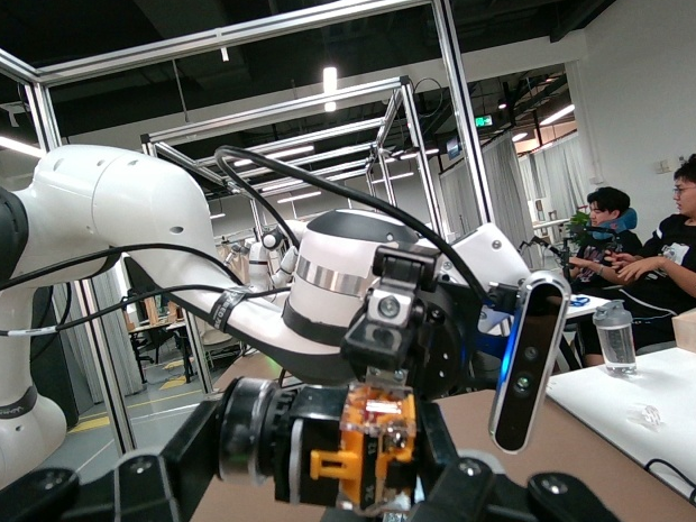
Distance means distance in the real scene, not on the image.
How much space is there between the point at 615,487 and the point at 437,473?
779mm

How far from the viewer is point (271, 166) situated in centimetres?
25.3

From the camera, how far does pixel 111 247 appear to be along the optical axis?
426 millimetres

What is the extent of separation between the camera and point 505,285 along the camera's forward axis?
233 millimetres

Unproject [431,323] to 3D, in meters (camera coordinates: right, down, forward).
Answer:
(0.042, 0.032, 0.217)

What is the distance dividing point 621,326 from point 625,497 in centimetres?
48.4

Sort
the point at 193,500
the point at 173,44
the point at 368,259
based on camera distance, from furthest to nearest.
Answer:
1. the point at 173,44
2. the point at 368,259
3. the point at 193,500

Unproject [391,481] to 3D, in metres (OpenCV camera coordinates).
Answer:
(0.013, 0.065, 0.127)

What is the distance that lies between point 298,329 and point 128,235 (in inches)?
7.67

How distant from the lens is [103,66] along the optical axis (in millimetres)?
1014

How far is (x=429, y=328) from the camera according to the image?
0.669 feet

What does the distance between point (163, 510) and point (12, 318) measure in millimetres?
505

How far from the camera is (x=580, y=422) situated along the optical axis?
2.975 ft

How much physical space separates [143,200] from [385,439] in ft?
1.170

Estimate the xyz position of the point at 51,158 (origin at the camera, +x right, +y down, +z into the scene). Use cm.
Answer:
(-29.0, -10.0, 42.3)

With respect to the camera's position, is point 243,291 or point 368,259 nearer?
point 368,259

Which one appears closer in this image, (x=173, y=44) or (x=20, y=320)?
(x=20, y=320)

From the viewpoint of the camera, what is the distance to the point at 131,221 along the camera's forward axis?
0.402 metres

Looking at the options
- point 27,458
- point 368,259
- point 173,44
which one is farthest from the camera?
point 173,44

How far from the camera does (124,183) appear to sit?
1.327ft

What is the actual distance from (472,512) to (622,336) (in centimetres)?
116.0

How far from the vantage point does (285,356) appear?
353mm

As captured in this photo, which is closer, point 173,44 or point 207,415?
point 207,415
